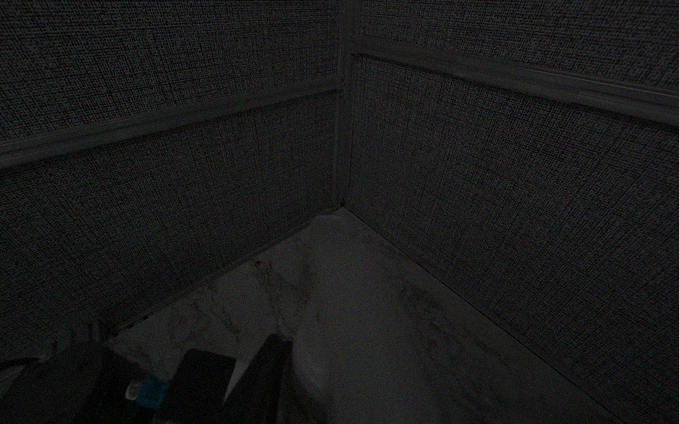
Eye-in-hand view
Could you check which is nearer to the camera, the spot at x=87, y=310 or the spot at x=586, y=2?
The spot at x=586, y=2
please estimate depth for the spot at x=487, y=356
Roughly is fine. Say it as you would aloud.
Twenty-two inches
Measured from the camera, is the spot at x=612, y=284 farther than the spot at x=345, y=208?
No
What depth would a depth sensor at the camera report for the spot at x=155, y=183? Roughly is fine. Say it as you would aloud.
Twenty inches
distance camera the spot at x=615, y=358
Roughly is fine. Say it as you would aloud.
Nineteen inches
